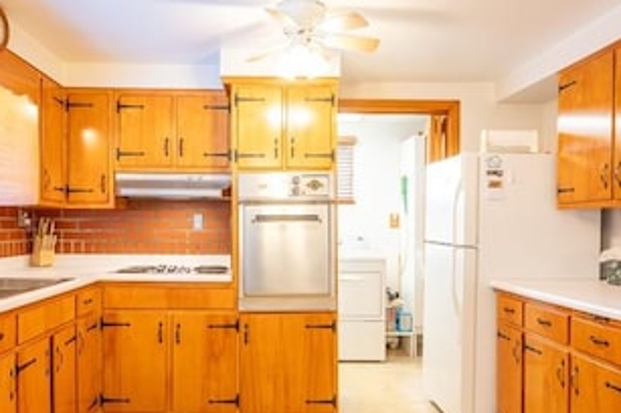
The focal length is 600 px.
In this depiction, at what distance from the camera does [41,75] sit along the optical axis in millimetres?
3741

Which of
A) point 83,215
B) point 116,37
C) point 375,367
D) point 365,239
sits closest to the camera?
point 116,37

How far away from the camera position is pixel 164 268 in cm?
409

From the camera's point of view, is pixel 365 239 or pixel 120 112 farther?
pixel 365 239

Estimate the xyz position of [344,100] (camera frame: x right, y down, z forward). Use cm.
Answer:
(23, -75, 451)

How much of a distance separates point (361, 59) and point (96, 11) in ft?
5.49

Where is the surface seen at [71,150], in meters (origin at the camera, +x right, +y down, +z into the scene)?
(-1.63, -0.37, 4.02)

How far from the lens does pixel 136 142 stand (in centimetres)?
404

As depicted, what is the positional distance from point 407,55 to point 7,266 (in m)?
2.82

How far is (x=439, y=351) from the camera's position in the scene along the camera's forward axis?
13.0 feet

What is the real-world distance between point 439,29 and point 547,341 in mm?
1734

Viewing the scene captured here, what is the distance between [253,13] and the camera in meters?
3.19

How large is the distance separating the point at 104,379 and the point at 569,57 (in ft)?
10.9

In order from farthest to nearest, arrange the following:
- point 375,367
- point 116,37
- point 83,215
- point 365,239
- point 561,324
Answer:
point 365,239 → point 375,367 → point 83,215 → point 116,37 → point 561,324

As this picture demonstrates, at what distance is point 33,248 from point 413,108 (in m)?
2.91

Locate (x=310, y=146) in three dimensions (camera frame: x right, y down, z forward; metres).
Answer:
(-0.01, -0.36, 3.81)

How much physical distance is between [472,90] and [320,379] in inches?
95.8

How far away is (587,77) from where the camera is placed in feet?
11.0

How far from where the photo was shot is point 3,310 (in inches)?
86.7

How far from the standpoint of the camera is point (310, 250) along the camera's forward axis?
373 cm

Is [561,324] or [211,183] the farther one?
[211,183]

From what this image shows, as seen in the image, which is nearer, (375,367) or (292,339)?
(292,339)

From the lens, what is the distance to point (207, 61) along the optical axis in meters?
4.09
